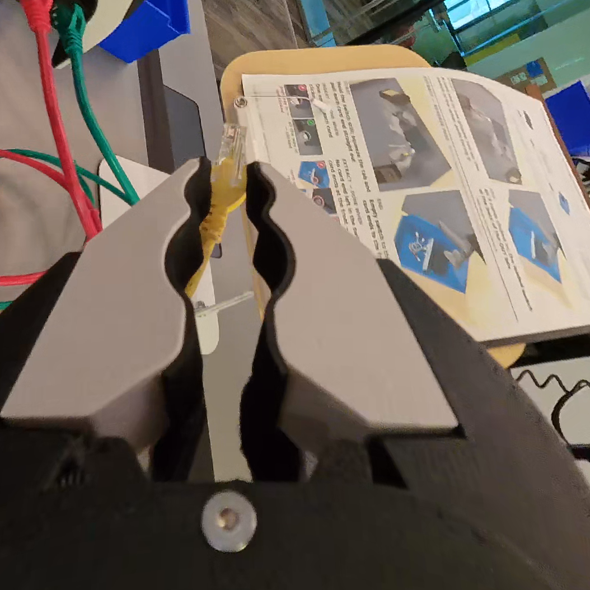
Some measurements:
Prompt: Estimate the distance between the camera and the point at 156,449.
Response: About 16.5 inches.

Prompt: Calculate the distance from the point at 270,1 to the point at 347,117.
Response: About 130.6 inches.

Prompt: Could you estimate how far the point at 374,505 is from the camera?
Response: About 2.3 inches.

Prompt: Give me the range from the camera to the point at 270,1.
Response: About 120.1 inches.

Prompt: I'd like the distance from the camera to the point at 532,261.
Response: About 18.3 inches.

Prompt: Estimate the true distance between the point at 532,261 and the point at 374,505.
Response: About 18.1 inches.

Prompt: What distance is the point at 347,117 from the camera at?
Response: About 17.3 inches.

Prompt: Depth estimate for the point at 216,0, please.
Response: About 91.7 inches.

